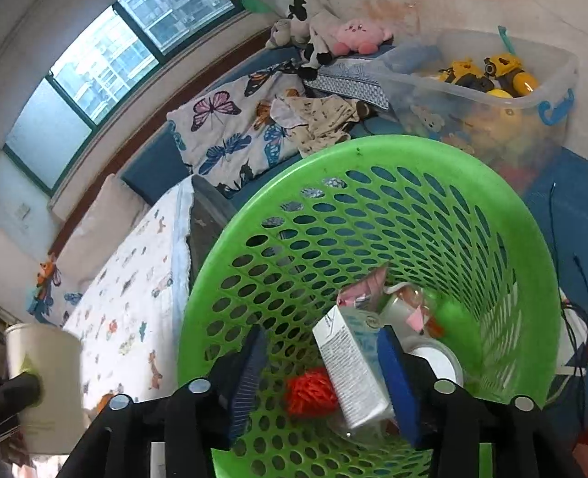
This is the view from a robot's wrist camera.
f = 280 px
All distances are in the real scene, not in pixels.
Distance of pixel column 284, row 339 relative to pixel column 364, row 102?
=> 82.2 cm
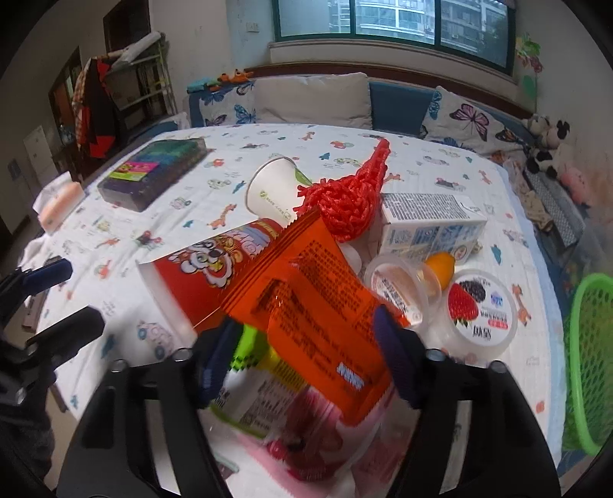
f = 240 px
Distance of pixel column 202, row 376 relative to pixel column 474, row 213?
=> 23.3 cm
